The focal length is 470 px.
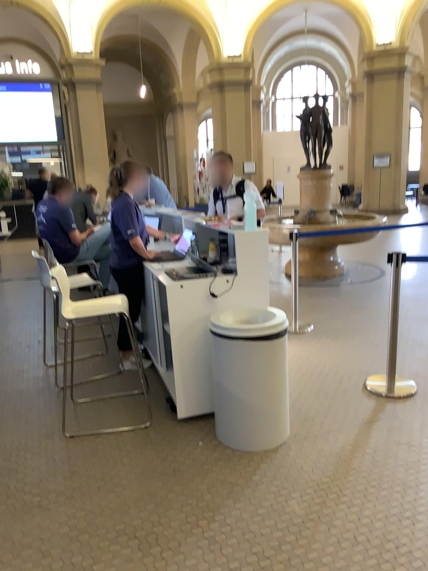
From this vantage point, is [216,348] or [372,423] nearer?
[216,348]

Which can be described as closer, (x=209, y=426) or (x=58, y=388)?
(x=209, y=426)

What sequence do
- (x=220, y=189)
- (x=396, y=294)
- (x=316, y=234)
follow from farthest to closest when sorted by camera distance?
(x=316, y=234)
(x=220, y=189)
(x=396, y=294)

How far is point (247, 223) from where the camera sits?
3.03 m

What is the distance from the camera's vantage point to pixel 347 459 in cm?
253

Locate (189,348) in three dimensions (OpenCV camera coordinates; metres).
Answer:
(-0.16, 0.40, 2.94)

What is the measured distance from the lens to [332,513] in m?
2.15

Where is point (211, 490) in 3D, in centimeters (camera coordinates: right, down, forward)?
(-2, 102, 234)

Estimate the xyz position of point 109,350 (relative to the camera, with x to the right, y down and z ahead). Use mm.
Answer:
(-940, 590, 4215)

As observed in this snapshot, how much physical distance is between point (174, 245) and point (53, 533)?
213cm

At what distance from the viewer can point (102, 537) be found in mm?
2059

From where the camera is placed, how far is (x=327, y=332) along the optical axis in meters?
4.47

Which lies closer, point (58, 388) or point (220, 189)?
point (58, 388)

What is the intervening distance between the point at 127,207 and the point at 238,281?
3.46 ft

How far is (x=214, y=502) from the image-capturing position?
89.0 inches

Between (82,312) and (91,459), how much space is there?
87cm

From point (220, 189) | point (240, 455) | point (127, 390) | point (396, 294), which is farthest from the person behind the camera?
point (220, 189)

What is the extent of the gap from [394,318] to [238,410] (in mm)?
1284

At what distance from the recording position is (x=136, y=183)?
3.61 metres

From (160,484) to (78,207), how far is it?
3.26 metres

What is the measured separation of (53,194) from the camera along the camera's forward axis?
4.43 meters

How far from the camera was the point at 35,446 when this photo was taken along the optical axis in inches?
111

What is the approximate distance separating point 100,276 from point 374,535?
317cm
